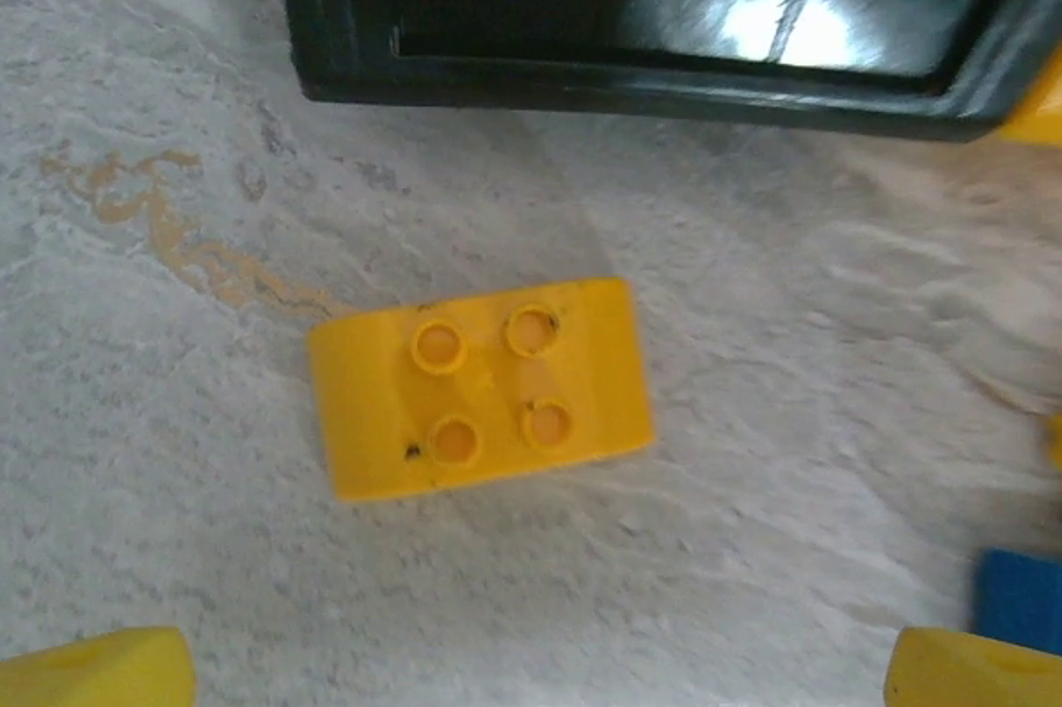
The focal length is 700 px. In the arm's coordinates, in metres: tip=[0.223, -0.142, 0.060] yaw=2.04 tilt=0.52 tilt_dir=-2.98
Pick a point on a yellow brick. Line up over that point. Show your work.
Yellow brick: at (480, 388)
Spot straight below the gripper: (500, 592)
Gap right in the image ≈ -0.006 m
Gap up in the image ≈ 0.039 m
Image right, in the arm's axes = (cos(yaw), sin(yaw)) = (cos(2.04), sin(2.04)) = (-0.452, 0.892)
Image up, in the arm's axes = (-sin(yaw), cos(yaw)) = (-0.892, -0.452)
Move = gap right × image right + gap up × image up = -0.006 × (-0.452, 0.892) + 0.039 × (-0.892, -0.452) = (-0.032, -0.023) m
Goal = tip + move = (0.223, -0.142) + (-0.032, -0.023) = (0.191, -0.165) m
Length of the move = √((-0.032)² + (-0.023)²) = 0.039 m
Lined up before moving (within 0.02 m)? 0.039 ≥ 0.02, so no
